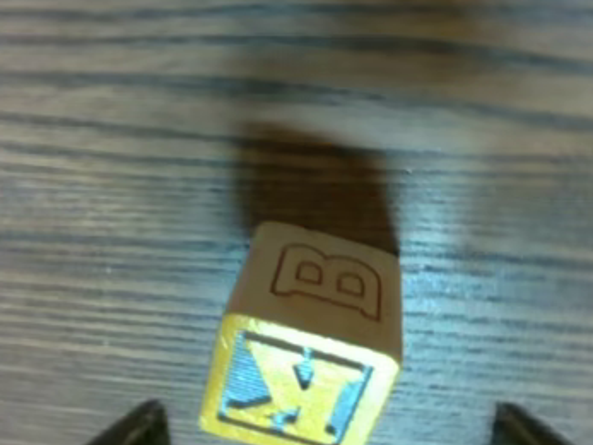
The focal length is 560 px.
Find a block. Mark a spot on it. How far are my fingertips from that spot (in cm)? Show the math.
Where the fingertips would meet: pixel (325, 432), depth ≈ 9.5 cm
Block: pixel (310, 348), depth ≈ 9.0 cm
Forward = object depth - fingertip depth = 9.0 - 9.5 = -0.5 cm
Right of the fingertips ≈ -0.2 cm
Down from the fingertips ≈ -1.5 cm
Straight-line distance = √(forward² + right² + down²) = √((-0.5)² + (-0.2)² + (-1.5)²) = 1.6 cm
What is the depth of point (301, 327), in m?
0.09
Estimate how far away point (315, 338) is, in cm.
8.9
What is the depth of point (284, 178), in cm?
10.7
